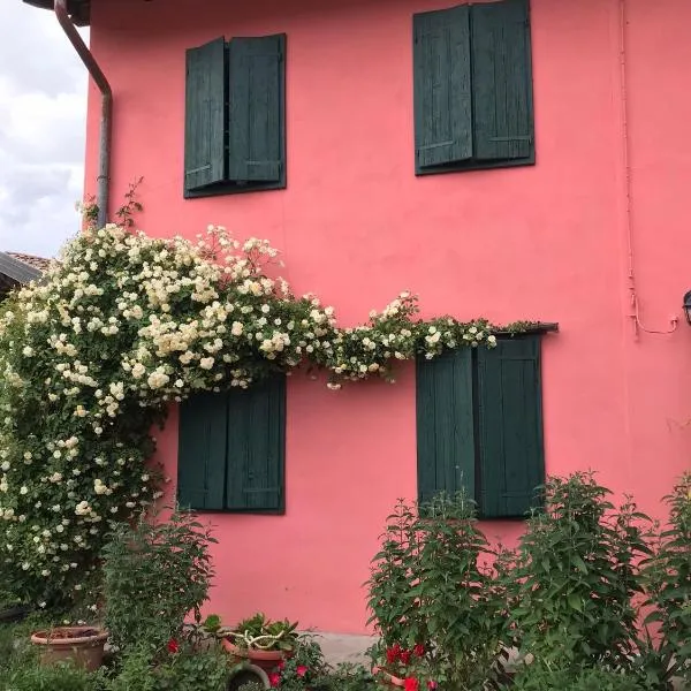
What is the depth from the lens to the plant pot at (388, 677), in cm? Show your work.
Edge pixels: (371, 670), (406, 689)
Actual size parallel to the image plane ≈ 22.4 cm
Size in the image = √((406 - 371)² + (689 - 670)²) = 40 px
Focal length ≈ 790 px
Distance = focal length × actual size / size in the image = 790 × 22.4 / 40 = 442.4 cm
